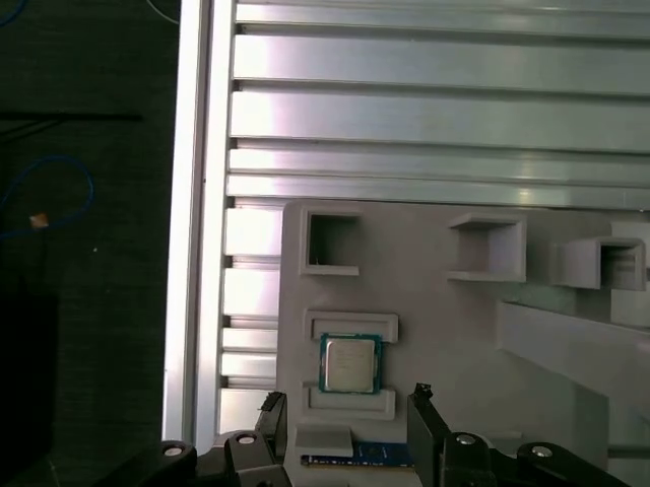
Question: In the real world, how wide is the cpu located at (351, 363)? Use cm. Tell me briefly.
Answer: 3.9 centimetres, roughly.

Question: Measure how far the slatted metal table located at (406, 113) and the grey tray located at (427, 335) are from each other. Use cm. Tell me briefly.
Answer: ~14.9 centimetres

